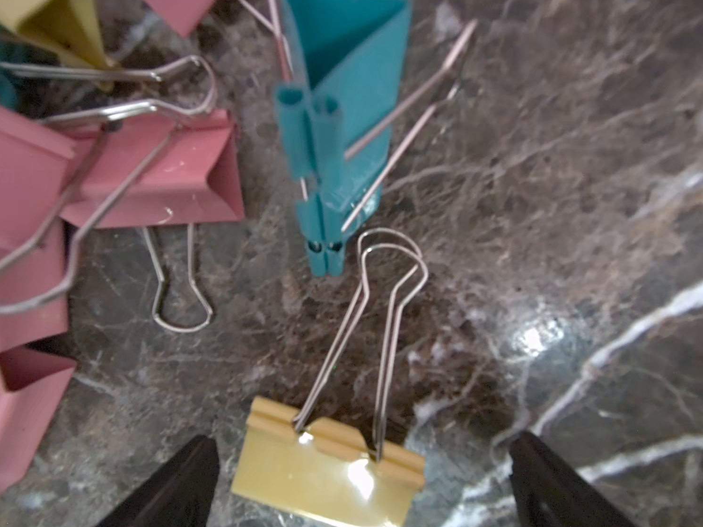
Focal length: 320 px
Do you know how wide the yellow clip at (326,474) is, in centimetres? 2.7 centimetres
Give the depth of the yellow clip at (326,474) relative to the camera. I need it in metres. 0.089 metres
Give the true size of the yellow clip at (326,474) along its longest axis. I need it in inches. 2.0 inches
